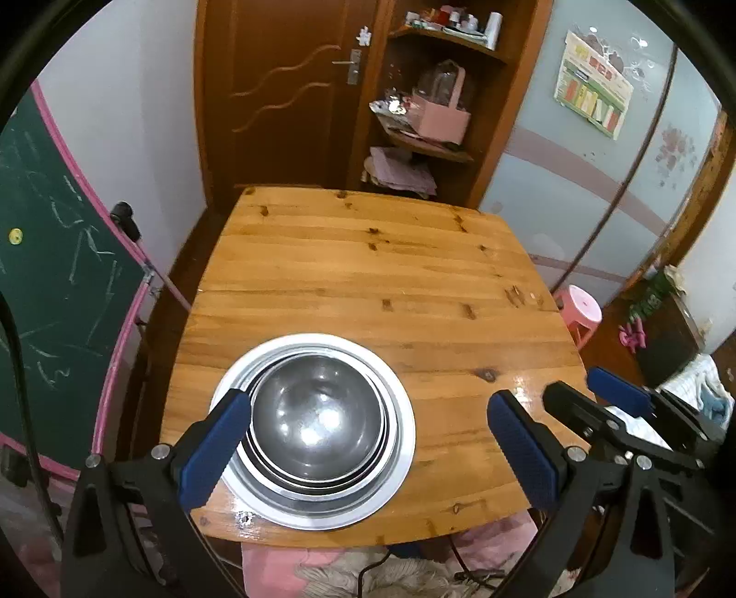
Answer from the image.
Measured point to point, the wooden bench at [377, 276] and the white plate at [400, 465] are 29.1 centimeters apart.
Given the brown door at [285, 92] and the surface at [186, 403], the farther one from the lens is the brown door at [285, 92].
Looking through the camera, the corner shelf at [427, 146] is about 83.8 centimeters away.
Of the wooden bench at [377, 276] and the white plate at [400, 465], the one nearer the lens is the white plate.
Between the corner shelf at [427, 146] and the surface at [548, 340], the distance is 75.0 centimeters.
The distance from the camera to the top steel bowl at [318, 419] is 22.5 centimeters.
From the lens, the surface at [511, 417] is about 8.6 centimeters away.
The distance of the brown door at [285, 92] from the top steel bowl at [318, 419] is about 146.4 centimeters.
